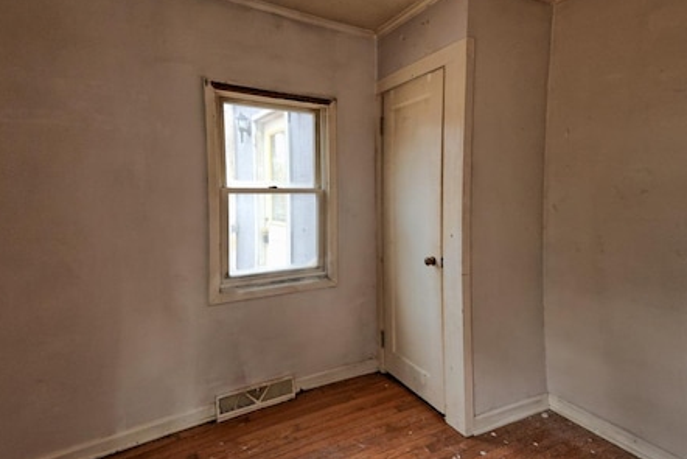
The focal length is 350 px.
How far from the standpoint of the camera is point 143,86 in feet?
6.01

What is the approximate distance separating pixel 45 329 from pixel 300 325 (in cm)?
131

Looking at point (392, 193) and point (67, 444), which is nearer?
point (67, 444)

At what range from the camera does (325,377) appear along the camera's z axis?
2.50m

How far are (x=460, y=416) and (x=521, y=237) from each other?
1.05 m

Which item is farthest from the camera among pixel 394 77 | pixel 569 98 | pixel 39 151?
pixel 394 77

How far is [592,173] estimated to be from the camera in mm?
1873

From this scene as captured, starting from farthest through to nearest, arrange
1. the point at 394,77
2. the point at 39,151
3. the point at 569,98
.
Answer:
the point at 394,77, the point at 569,98, the point at 39,151

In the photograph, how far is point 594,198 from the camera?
6.15 ft

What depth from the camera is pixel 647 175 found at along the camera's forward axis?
5.47 ft

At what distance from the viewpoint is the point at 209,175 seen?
79.5 inches

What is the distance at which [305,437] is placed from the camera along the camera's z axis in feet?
6.57

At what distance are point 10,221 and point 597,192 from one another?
2.86 meters

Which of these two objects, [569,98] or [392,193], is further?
[392,193]

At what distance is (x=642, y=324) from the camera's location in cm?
174

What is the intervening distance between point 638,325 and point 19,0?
3.28m

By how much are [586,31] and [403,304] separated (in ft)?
6.27

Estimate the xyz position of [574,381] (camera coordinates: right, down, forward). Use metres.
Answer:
(1.33, 0.87, 2.06)

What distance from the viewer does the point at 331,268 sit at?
2470 millimetres

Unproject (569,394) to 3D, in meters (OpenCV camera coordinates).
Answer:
(1.32, 0.95, 2.09)

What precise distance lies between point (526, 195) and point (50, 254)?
2.49 metres

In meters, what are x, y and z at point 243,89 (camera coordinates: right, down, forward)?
(-0.59, -0.84, 2.08)

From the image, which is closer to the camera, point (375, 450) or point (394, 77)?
point (375, 450)
